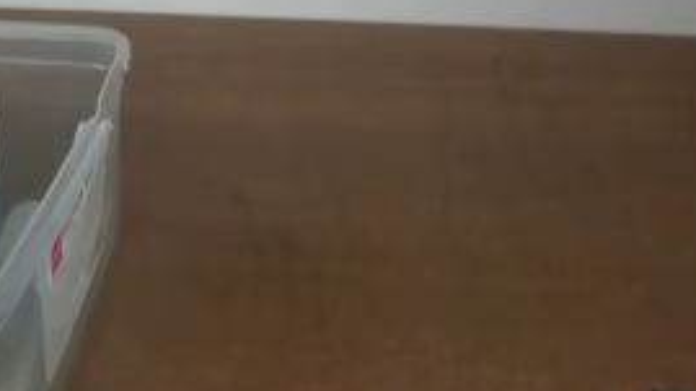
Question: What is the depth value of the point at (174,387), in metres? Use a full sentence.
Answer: Measured from the camera, the point at (174,387) is 0.321 m away.

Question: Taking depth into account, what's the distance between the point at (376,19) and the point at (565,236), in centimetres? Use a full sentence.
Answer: The real-world distance between the point at (376,19) and the point at (565,236) is approximately 25.9 cm.

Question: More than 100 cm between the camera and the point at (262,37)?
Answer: Nope

